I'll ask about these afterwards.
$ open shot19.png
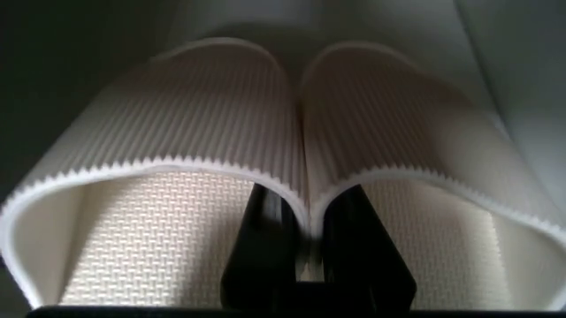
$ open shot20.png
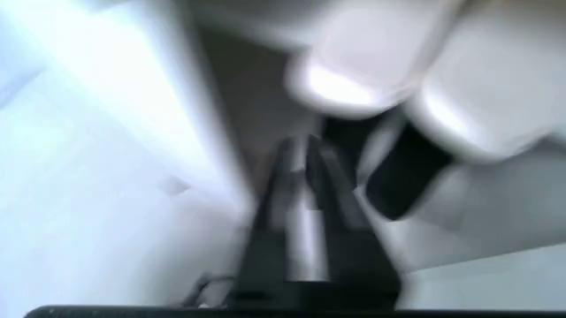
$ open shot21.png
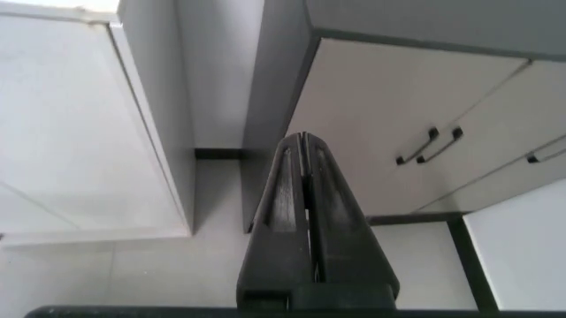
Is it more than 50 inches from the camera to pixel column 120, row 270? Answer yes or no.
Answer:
no
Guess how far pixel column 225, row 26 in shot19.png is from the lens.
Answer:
9.3 inches from the camera.
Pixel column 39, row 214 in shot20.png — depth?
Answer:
Somewhere near 32.1 inches.
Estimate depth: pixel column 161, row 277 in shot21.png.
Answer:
The camera is 34.7 inches from pixel column 161, row 277 in shot21.png.
